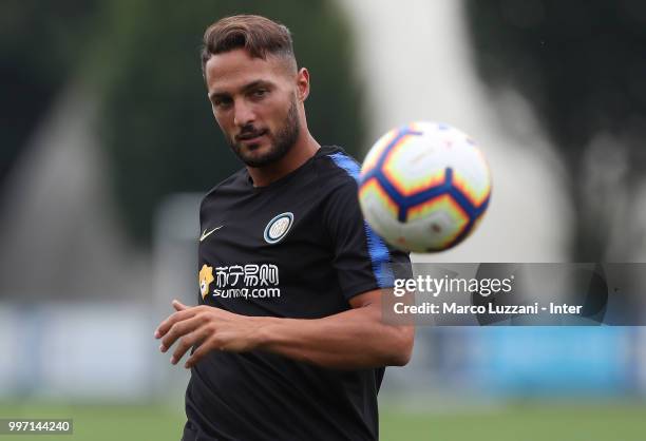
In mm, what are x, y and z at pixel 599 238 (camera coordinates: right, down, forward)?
(7122, 477, 35969)

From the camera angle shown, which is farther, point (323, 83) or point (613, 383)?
point (323, 83)

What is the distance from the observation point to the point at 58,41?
4947 centimetres

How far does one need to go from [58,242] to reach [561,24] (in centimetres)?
2036

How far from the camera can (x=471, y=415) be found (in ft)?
69.9

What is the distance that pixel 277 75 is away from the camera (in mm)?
6129

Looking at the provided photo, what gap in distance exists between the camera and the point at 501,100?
36.8 meters

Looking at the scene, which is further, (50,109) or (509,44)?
(50,109)

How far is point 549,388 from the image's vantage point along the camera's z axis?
23.8 meters

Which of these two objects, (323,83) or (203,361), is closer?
(203,361)

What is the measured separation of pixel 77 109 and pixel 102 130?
30.7ft

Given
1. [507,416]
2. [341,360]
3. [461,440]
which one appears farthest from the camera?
[507,416]

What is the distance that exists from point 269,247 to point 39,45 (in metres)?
45.4

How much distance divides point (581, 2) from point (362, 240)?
32.0 m

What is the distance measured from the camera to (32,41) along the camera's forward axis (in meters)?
49.8

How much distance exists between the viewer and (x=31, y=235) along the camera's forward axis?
49.1 m

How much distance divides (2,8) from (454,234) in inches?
1845

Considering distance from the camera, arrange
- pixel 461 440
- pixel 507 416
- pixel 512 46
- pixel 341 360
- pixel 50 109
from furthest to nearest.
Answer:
pixel 50 109 → pixel 512 46 → pixel 507 416 → pixel 461 440 → pixel 341 360

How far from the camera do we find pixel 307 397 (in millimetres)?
5797

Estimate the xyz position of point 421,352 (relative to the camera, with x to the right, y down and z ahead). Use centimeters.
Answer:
(176, 237, 2492)

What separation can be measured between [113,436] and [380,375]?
11.1m

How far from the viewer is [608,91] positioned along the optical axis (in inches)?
1433

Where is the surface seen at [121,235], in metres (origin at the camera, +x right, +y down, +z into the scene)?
(-6.01, 0.46, 41.69)
